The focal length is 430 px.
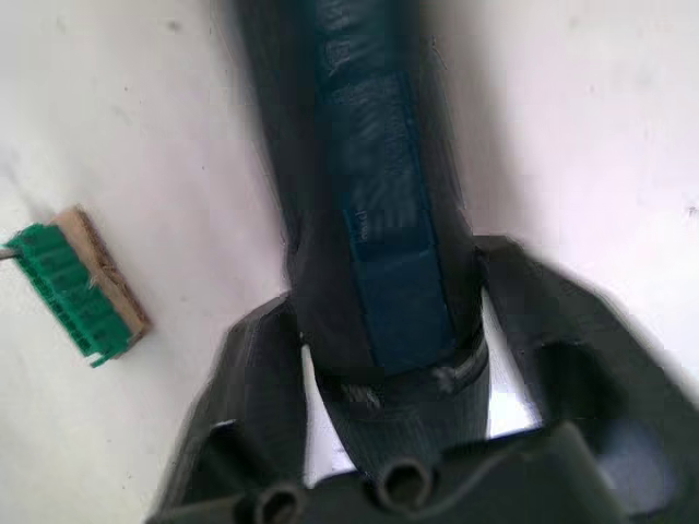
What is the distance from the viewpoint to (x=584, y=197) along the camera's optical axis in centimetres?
9.8

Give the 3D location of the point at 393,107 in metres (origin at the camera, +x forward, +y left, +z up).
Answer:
(0.070, -0.007, 0.025)

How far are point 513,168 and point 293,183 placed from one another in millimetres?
54

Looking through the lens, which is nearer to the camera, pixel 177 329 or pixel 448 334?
pixel 448 334

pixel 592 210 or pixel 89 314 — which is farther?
pixel 89 314

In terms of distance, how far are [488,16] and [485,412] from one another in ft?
0.278

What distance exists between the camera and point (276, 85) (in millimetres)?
71

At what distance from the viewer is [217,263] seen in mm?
124

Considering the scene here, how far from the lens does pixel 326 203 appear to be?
0.240ft

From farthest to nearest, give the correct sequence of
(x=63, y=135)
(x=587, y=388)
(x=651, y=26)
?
(x=63, y=135)
(x=651, y=26)
(x=587, y=388)

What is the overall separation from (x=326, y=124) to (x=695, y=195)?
0.084 metres

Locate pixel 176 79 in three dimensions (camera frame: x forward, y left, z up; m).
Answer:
(0.107, 0.044, 0.045)

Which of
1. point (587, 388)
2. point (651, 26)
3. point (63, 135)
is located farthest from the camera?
point (63, 135)

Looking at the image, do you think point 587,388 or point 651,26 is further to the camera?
point 651,26

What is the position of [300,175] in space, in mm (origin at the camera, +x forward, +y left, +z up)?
(74, 8, 14)

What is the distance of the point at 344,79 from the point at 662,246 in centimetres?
8.4

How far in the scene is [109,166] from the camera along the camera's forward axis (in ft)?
0.404

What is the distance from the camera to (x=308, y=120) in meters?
0.071

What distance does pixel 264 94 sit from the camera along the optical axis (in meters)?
0.072

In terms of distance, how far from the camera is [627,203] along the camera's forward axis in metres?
0.097

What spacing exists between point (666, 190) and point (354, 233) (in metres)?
0.074

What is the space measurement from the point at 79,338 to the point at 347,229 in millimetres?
114

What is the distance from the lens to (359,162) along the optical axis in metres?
0.071
